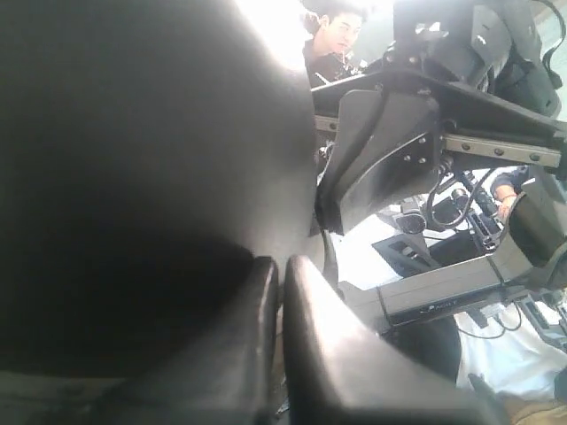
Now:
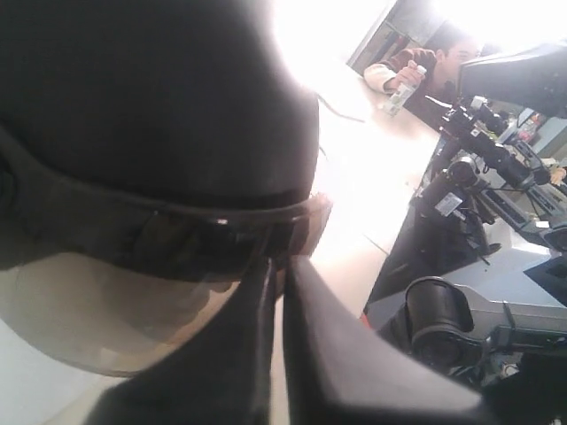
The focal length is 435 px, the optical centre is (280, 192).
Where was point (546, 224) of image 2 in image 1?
[398, 208]
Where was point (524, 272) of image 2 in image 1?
[372, 245]
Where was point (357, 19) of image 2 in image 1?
out of view
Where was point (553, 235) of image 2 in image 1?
[403, 219]
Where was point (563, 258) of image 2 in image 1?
[405, 236]
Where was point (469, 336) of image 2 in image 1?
hidden
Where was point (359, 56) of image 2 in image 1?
out of view
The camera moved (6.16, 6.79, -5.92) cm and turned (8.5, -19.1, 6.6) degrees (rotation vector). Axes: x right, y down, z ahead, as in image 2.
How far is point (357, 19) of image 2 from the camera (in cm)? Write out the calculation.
Match in image 1: out of view, so can't triangulate
Estimated depth ~ 182.2 cm
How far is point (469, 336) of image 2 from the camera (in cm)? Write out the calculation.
Match in image 1: hidden, so can't triangulate
Estimated depth ~ 47.1 cm
